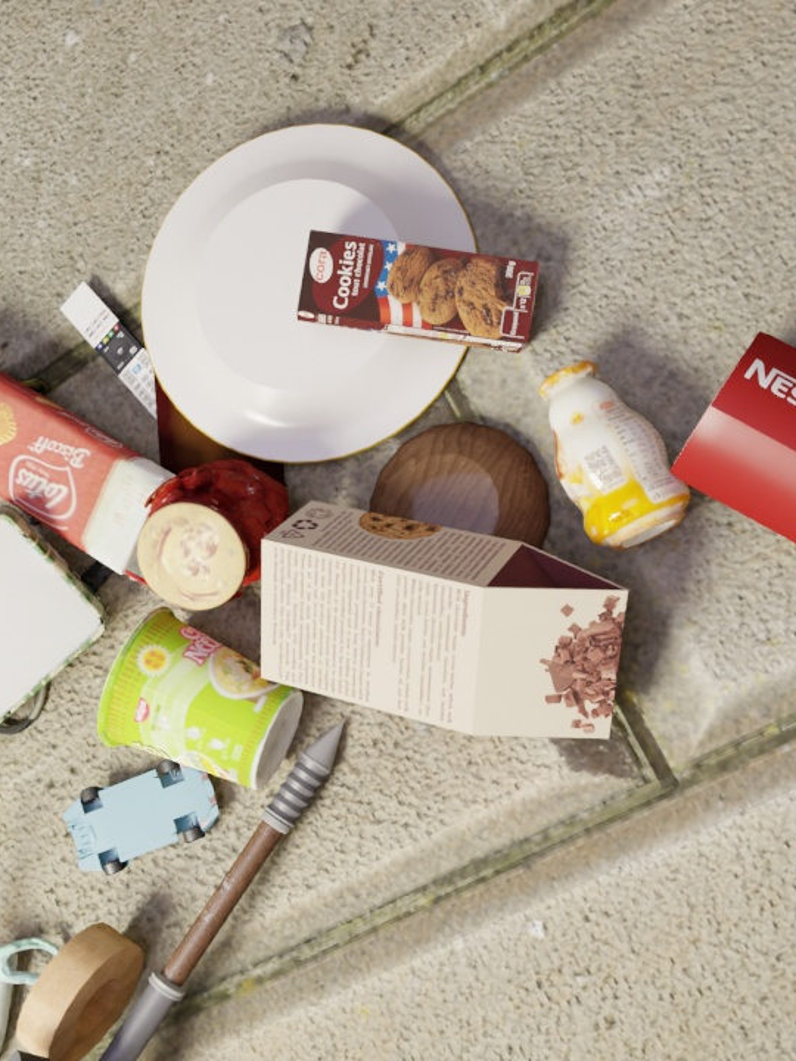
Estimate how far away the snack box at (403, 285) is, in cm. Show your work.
Endpoints: (302, 274), (534, 307)
Real size ~ 14.6 cm
Size in the image = sqrt((534 - 302)**2 + (307 - 274)**2) = 234 px
Focal length ~ 1350 px
Distance = focal length * real size / size in the image = 1350 * 14.6 / 234 = 84.2 cm
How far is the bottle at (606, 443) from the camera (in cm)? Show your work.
Endpoints: (564, 367), (651, 538)
Real size ~ 11.2 cm
Size in the image = sqrt((651 - 564)**2 + (538 - 367)**2) = 192 px
Distance = focal length * real size / size in the image = 1350 * 11.2 / 192 = 78.7 cm
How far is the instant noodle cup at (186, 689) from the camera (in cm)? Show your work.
Endpoints: (108, 671), (298, 727)
Real size ~ 12.8 cm
Size in the image = sqrt((298 - 108)**2 + (727 - 671)**2) = 198 px
Distance = focal length * real size / size in the image = 1350 * 12.8 / 198 = 87.3 cm
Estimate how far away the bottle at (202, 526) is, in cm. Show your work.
Endpoints: (241, 460), (170, 606)
Real size ~ 10.4 cm
Size in the image = sqrt((241 - 170)**2 + (606 - 460)**2) = 162 px
Distance = focal length * real size / size in the image = 1350 * 10.4 / 162 = 86.7 cm
